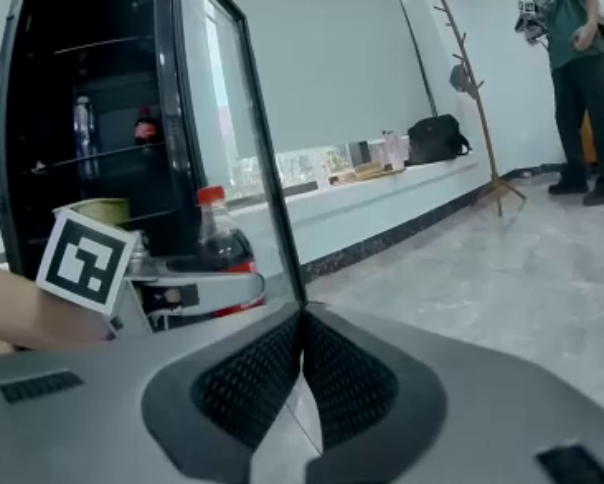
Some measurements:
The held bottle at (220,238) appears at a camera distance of twenty-five centimetres.
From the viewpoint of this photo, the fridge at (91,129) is fifty-two centimetres away.
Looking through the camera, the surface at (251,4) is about ninety-nine centimetres away.
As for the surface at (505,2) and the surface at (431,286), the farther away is the surface at (505,2).
